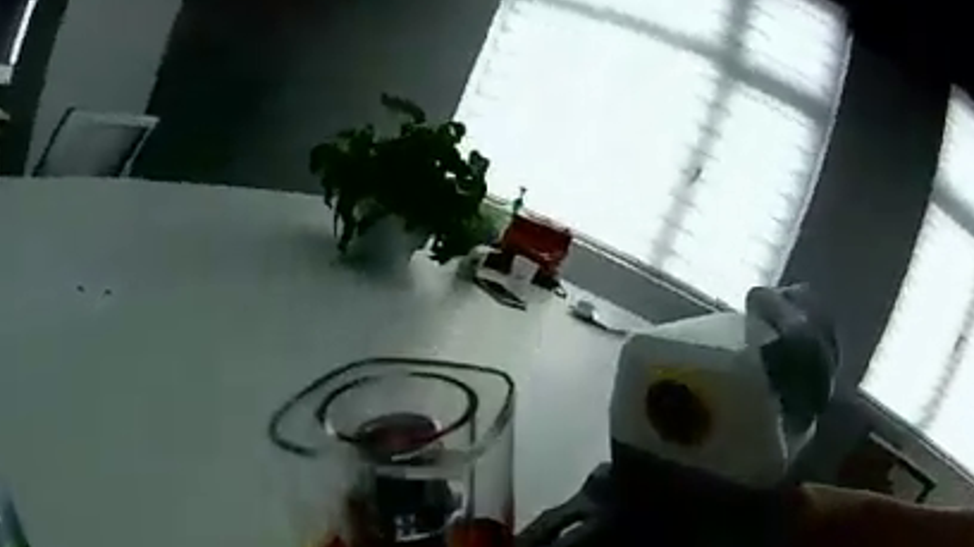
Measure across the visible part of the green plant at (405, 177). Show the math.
True size ≈ 33.5 cm
Edge pixels: (318, 177), (483, 177)
Apparent size = 483 - 318 = 165 px
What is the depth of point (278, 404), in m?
0.43
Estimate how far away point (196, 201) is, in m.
1.00
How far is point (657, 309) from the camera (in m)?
2.17
